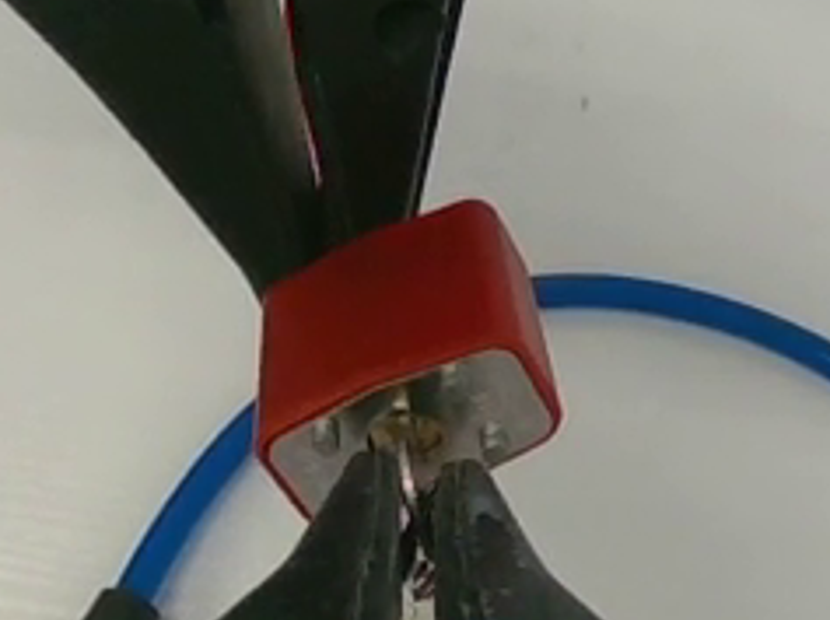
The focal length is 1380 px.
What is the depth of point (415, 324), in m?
0.156
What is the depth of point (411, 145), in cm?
17.1
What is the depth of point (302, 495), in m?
0.163
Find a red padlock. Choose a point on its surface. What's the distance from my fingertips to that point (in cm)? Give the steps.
Where the fingertips would meet: pixel (419, 496), depth ≈ 14.9 cm
Red padlock: pixel (407, 334), depth ≈ 15.5 cm
Ahead = object depth - fingertip depth = 15.5 - 14.9 = 0.6 cm
Right of the fingertips ≈ -0.1 cm
Down from the fingertips ≈ -1.7 cm
Distance = √(ahead² + right² + down²) = √(0.6² + (-0.1)² + (-1.7)²) = 1.8 cm
